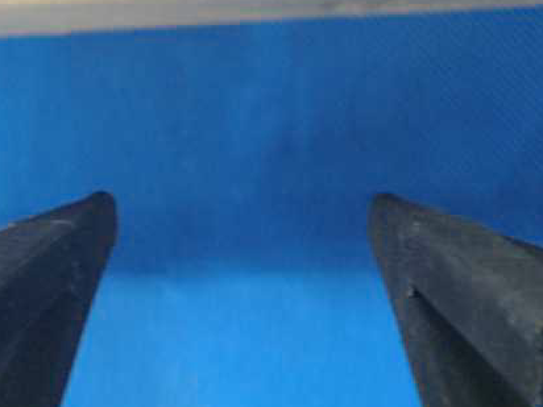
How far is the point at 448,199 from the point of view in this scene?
0.196 metres

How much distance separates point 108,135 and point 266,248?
0.144ft

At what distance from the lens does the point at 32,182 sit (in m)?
0.189

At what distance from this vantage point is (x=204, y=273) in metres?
0.195

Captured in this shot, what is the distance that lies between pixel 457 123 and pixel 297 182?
3.8 cm

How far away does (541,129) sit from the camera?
0.638 feet

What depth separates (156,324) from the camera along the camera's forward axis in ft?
0.643

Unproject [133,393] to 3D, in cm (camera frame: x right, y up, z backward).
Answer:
(-3.2, -4.4, -19.8)

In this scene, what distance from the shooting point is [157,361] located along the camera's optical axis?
7.77 inches

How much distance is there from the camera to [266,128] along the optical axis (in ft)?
0.624

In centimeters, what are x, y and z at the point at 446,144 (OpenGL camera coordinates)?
(3.9, 1.3, -19.4)

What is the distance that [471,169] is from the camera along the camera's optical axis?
0.640 ft

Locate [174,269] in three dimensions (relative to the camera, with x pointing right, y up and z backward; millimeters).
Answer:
(-22, -15, -194)

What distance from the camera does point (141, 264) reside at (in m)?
0.193

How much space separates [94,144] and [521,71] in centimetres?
9.6

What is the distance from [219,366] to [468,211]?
0.220ft

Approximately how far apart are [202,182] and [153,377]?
0.154 ft

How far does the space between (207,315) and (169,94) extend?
0.168 feet
